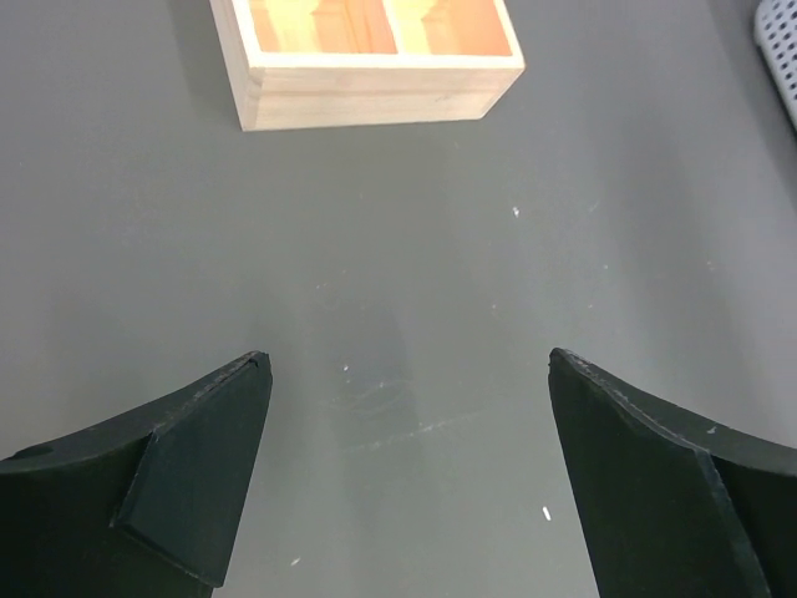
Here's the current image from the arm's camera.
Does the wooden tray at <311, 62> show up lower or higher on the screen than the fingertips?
Higher.
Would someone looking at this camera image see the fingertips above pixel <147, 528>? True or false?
True.
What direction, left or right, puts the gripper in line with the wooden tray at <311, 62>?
Left.
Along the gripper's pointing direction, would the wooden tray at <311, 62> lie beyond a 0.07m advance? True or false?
True.
